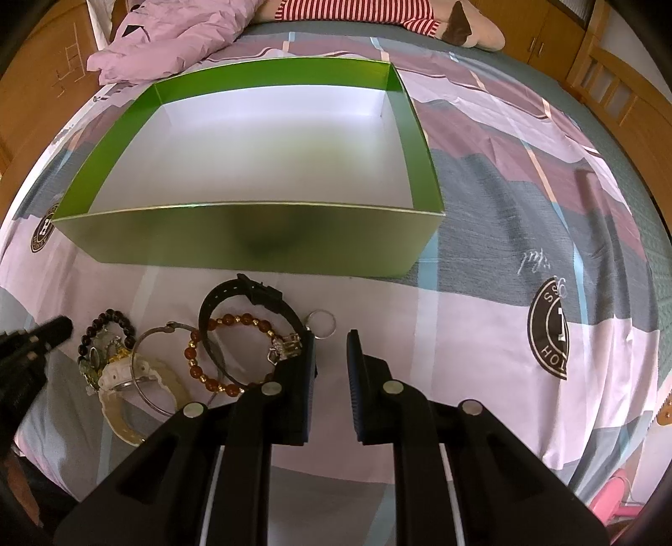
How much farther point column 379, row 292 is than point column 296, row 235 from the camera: 4.0 centimetres.
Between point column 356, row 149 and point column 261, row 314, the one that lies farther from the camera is point column 356, row 149.
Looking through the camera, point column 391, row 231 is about 12.1 centimetres away.
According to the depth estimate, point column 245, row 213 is 11.2 centimetres from the camera.
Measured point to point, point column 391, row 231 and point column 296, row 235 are 4.7 centimetres apart.
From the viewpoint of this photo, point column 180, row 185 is 20.4 centimetres away.
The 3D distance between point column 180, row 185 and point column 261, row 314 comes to 15.3 centimetres.
